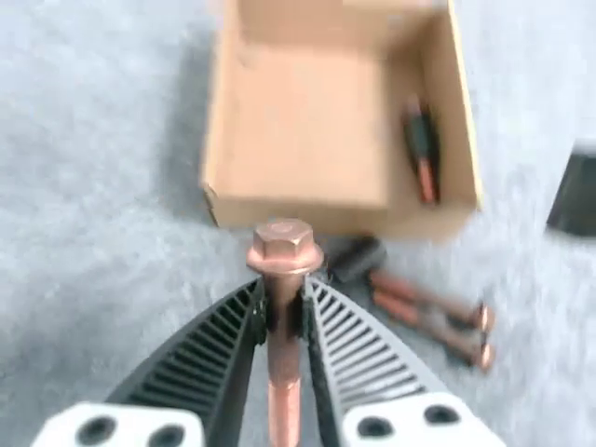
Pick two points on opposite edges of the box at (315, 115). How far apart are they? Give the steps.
True size ≈ 14.8 cm
Edge pixels: (209, 111), (471, 121)
Apparent size = √((471 - 209)² + (121 - 111)²) = 262 px
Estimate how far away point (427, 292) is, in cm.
24.9
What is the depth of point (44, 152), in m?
0.286
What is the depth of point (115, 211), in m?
0.270
